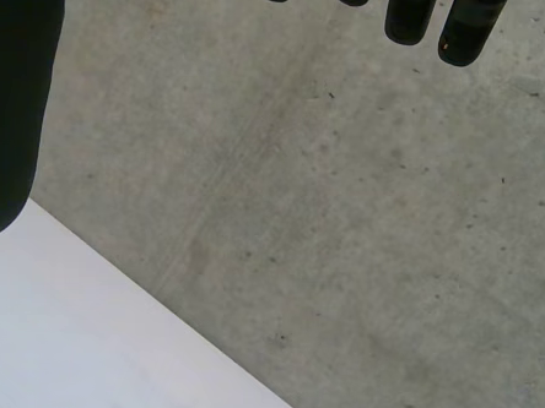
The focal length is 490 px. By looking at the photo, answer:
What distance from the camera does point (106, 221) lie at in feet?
2.705

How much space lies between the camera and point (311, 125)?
0.726m

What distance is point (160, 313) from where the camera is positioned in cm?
77.1

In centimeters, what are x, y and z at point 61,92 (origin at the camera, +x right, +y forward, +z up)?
(-37.6, 83.9, 19.9)

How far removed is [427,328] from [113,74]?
25.28 inches

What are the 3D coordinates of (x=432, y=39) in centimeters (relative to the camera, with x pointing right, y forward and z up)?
(22.6, 67.2, 23.2)

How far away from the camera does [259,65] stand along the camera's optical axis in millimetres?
743

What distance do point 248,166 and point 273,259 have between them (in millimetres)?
149

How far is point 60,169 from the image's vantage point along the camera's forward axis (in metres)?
0.845

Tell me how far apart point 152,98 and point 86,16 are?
0.662 feet

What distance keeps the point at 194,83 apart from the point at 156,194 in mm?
192

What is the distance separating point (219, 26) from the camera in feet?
2.483

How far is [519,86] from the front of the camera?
0.647 metres

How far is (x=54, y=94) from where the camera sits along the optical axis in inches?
33.23

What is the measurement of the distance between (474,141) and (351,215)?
0.197 meters

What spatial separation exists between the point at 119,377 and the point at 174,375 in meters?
0.087

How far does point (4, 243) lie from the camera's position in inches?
27.45

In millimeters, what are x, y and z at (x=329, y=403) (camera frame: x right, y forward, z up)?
(84, 738, -296)
